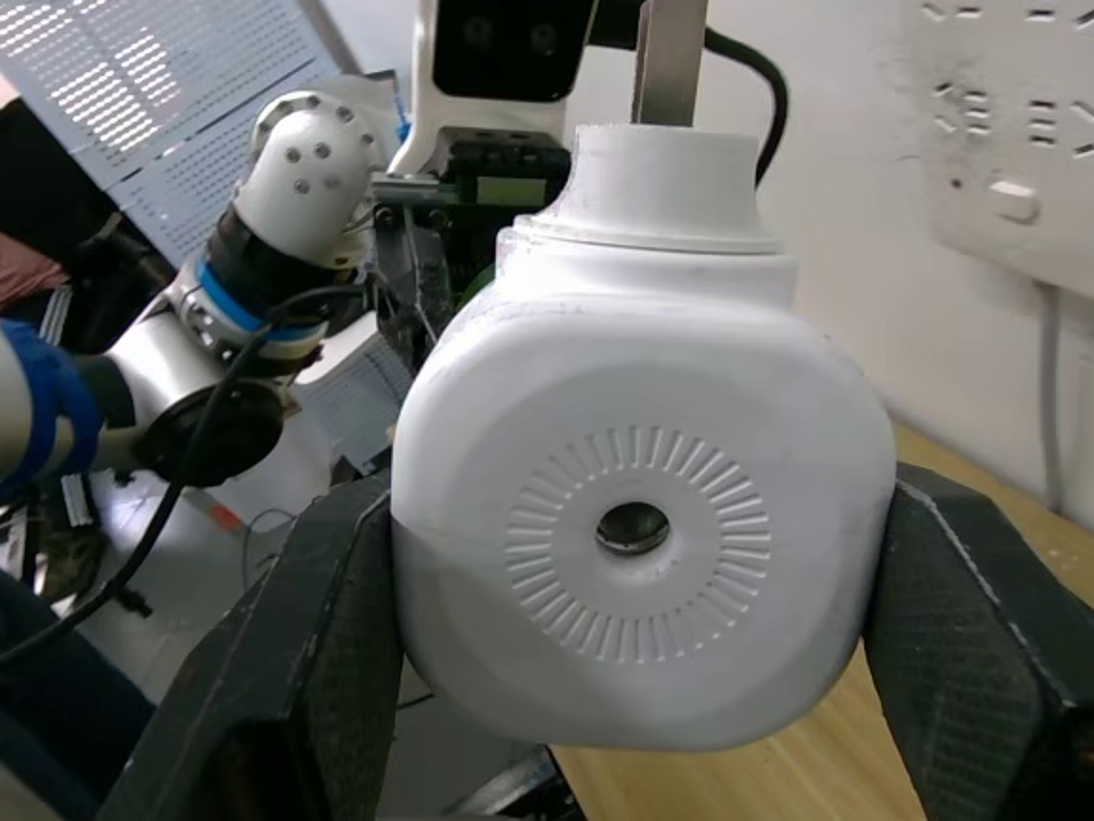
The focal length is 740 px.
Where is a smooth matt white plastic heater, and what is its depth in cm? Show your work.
Pixel: (642, 472)
Opposite edges: (629, 745), (661, 128)
Span in pixels = sqrt((661 - 629)^2 + (745 - 128)^2) = 618 px
Real span: about 7.2 cm
Depth = focal length * real span / span in pixels = 740 * 7.2 / 618 = 8.6 cm
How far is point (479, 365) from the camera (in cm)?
7.8
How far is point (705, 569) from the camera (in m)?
0.085
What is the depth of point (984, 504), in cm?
7.9
